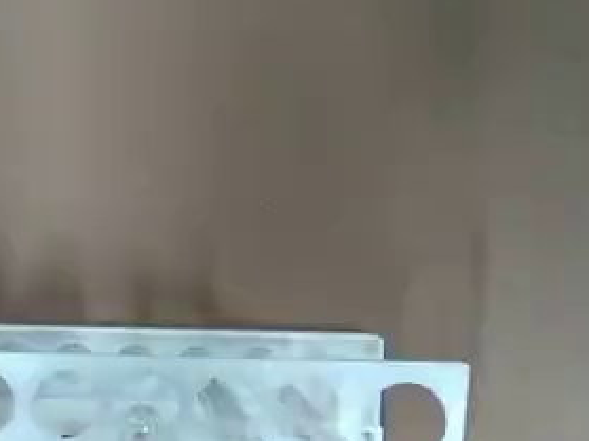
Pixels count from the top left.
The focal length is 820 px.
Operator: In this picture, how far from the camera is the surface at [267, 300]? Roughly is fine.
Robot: From the lens, the surface at [267, 300] is about 0.38 m away.
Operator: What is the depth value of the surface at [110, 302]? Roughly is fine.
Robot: The range from the camera to the surface at [110, 302] is 0.36 m.
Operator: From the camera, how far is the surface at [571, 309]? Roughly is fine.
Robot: Relative to the camera, the surface at [571, 309] sits at a depth of 0.41 m.
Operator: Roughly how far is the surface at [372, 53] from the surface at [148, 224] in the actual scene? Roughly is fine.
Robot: The straight-line distance between the surface at [372, 53] and the surface at [148, 224] is 0.13 m.
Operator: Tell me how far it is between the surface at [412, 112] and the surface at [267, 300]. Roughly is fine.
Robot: The estimated distance from the surface at [267, 300] to the surface at [412, 112] is 0.11 m.
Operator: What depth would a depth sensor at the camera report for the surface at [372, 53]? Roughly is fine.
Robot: In camera coordinates, the surface at [372, 53] has a depth of 0.39 m.
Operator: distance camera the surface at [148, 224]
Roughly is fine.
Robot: The surface at [148, 224] has a depth from the camera of 0.37 m.
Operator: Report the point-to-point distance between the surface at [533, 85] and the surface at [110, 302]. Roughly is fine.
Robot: The segment joining the surface at [533, 85] and the surface at [110, 302] has a length of 0.22 m.
